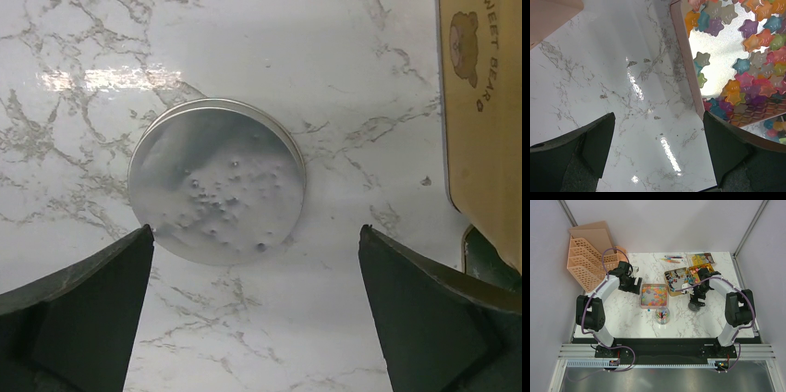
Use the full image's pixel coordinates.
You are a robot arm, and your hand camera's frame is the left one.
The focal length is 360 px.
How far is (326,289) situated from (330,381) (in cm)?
8.4

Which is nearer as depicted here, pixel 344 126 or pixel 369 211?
pixel 344 126

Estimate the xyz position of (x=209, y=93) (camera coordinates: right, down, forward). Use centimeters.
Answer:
(-2.3, -4.7, 16.3)

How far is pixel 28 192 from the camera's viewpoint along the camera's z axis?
7.38 inches

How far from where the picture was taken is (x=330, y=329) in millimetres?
227

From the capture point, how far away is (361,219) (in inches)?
7.52

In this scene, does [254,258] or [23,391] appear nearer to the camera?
[23,391]

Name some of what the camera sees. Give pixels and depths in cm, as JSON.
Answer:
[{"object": "round silver lid", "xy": [215, 181], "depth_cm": 17.3}]

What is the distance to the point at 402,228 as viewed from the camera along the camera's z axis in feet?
0.633

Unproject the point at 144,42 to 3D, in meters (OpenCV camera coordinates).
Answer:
(-0.050, -0.066, 0.153)

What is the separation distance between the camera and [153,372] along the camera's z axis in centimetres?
24.9

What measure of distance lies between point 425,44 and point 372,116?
37 millimetres

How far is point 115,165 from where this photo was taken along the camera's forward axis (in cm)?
18.0

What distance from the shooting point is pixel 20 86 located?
0.533ft

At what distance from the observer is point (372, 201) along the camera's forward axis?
0.610 feet

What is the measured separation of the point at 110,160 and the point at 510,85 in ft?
0.549

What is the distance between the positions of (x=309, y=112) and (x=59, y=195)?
0.443ft

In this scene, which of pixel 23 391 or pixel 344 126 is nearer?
pixel 23 391
